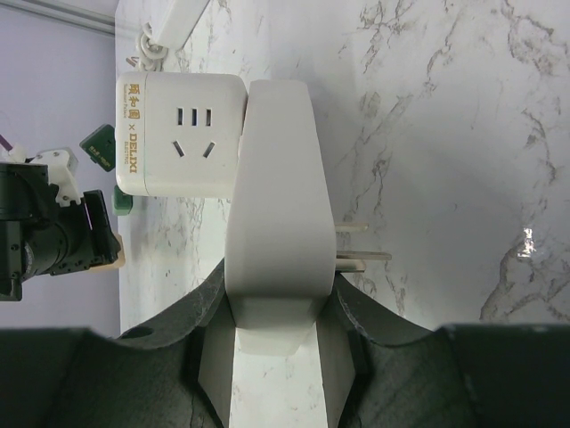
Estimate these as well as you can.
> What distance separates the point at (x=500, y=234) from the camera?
About 11.7 centimeters
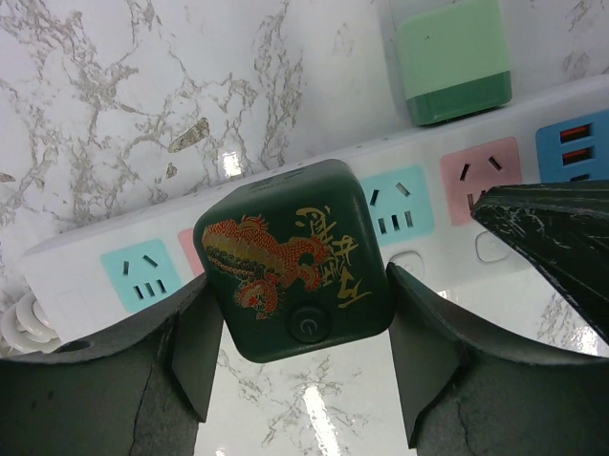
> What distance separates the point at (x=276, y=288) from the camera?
About 12.0 centimeters
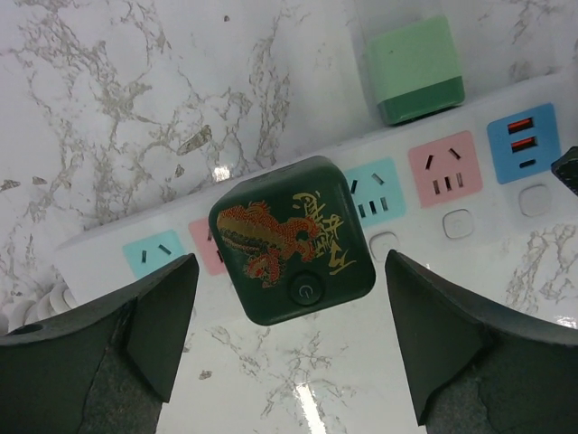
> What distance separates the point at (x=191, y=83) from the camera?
About 20.7 centimeters
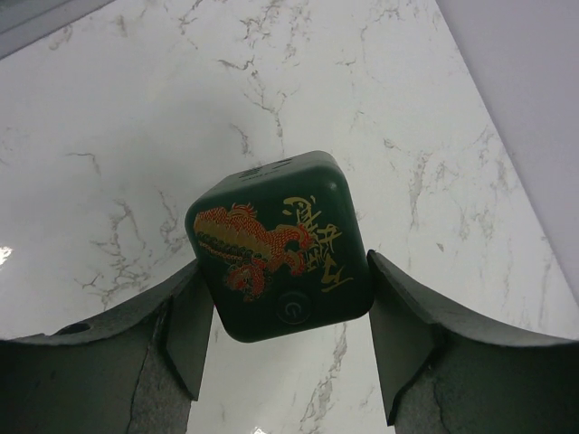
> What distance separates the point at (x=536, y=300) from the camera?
About 43.8 centimeters
